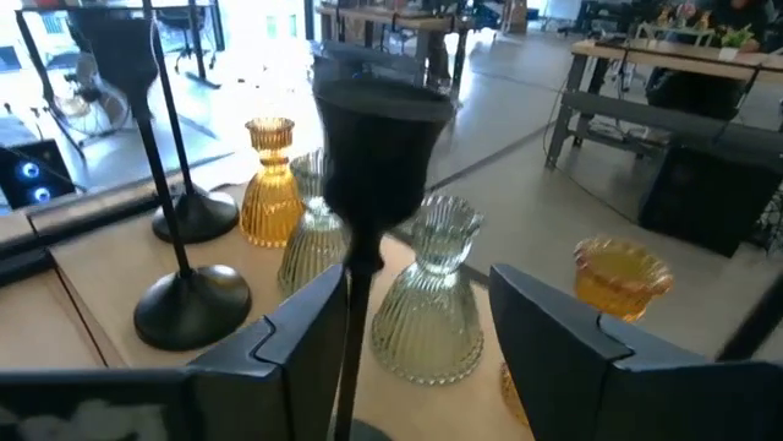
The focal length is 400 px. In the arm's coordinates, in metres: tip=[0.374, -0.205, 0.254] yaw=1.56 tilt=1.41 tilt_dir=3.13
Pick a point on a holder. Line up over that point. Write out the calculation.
Holder: pixel (372, 159)
Spot straight below the gripper: below the image
Error right in the image: about -0.015 m
Error up in the image: about -0.003 m
Image right, in the arm's axes = (cos(yaw), sin(yaw)) = (cos(1.56), sin(1.56)) = (0.011, 1.000)
Image up, in the arm's axes = (-sin(yaw), cos(yaw)) = (-1.000, 0.011)
Move = error right * image right + error up * image up = -0.015 * (0.011, 1.000) + (-0.003) * (-1.000, 0.011) = (0.003, -0.015) m
Goal = tip + move = (0.374, -0.205) + (0.003, -0.015) = (0.377, -0.220) m
Distance to move = sqrt(0.003^2 + (-0.015)^2) = 0.015 m
Already lined up (within 0.02 m)? 0.015 < 0.02, so yes
